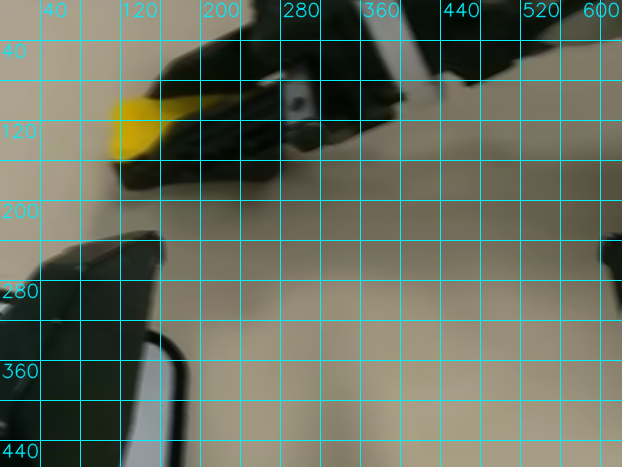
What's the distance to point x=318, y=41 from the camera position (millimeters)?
Roughly 212 millimetres
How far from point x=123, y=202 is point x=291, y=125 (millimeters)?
Roughly 110 millimetres
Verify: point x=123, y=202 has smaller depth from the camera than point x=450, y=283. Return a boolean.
False
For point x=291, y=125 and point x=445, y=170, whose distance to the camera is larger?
Point x=445, y=170
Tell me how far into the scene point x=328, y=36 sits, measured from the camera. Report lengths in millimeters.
Roughly 210 millimetres
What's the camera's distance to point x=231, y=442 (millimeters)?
Roughly 205 millimetres
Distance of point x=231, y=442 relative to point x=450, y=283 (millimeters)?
Roughly 92 millimetres
